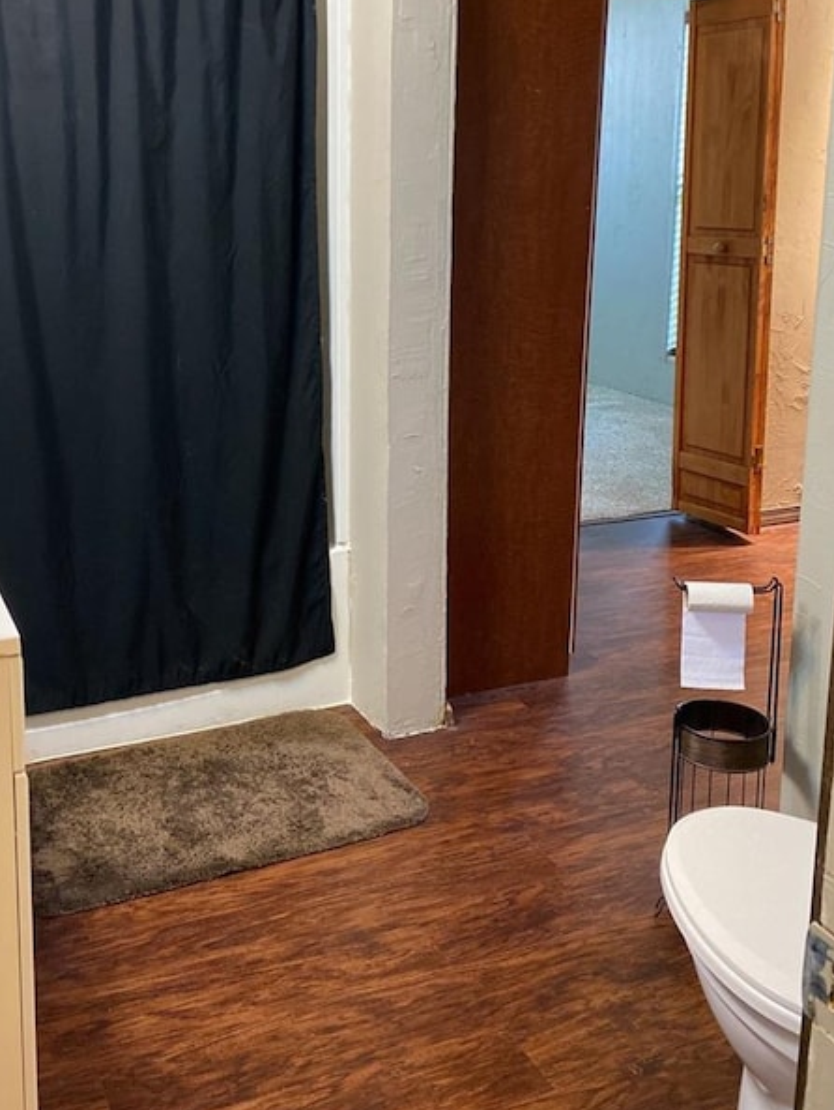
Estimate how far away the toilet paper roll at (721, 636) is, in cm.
225.6
